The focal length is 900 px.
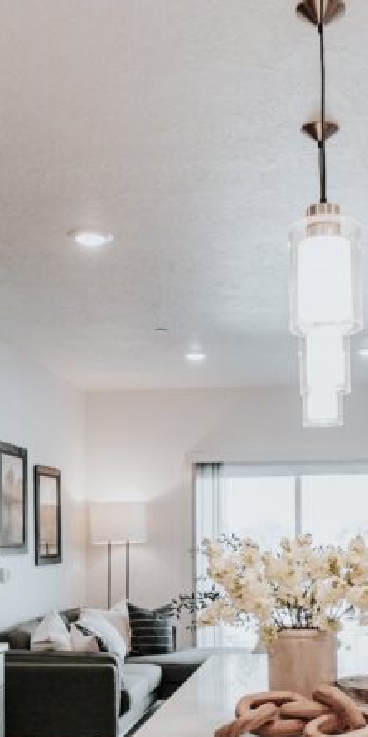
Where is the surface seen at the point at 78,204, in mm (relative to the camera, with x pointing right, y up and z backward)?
(-401, 609, -3723)

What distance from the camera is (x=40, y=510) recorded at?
661 cm

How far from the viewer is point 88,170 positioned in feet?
11.1

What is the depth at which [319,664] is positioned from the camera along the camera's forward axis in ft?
7.11

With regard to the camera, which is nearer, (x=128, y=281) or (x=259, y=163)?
(x=259, y=163)

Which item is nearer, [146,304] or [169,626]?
[146,304]

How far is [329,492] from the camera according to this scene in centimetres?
784

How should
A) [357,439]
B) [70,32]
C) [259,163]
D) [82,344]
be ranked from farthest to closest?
[357,439]
[82,344]
[259,163]
[70,32]

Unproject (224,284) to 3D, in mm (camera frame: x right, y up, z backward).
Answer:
(213, 409, -4770)

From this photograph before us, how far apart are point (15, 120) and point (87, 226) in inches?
37.5

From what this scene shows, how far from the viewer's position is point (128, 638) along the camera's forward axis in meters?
7.03

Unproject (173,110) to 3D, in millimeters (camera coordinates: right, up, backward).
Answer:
(-25, 761, -2956)

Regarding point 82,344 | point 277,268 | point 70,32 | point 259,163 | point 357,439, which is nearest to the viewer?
point 70,32

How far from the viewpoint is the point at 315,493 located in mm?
7868

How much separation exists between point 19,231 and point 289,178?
4.00 feet

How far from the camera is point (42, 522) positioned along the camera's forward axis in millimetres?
6623

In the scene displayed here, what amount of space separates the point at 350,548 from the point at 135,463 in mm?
5866

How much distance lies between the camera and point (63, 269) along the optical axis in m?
4.55

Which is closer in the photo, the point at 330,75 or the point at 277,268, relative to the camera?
the point at 330,75

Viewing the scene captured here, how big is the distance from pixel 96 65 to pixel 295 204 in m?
1.23

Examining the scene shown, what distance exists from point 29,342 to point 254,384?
2.35 meters

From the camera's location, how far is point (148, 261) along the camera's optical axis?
14.5 feet

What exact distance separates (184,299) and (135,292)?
0.94ft
